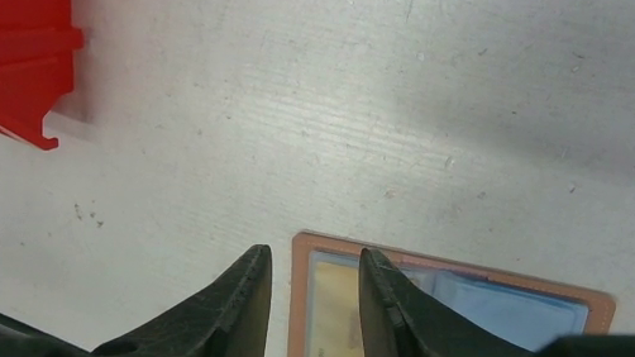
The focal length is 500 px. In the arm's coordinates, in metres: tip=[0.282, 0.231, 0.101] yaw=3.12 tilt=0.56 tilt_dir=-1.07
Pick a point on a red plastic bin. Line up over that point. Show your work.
Red plastic bin: pixel (1, 41)
Going straight down, the gripper lands at: (380, 158)
Gap right in the image ≈ -0.161 m
Gap up in the image ≈ 0.053 m
Image right, in the arm's axes = (cos(yaw), sin(yaw)) = (cos(3.12), sin(3.12)) = (-1.000, 0.022)
Image up, in the arm's axes = (-sin(yaw), cos(yaw)) = (-0.022, -1.000)
Move = gap right × image right + gap up × image up = -0.161 × (-1.000, 0.022) + 0.053 × (-0.022, -1.000) = (0.160, -0.057) m
Target = tip + move = (0.282, 0.231) + (0.160, -0.057) = (0.442, 0.174) m
Distance to move = √(0.160² + (-0.057)²) = 0.170 m
Lined up to begin with (within 0.02 m)? 0.170 ≥ 0.02, so no
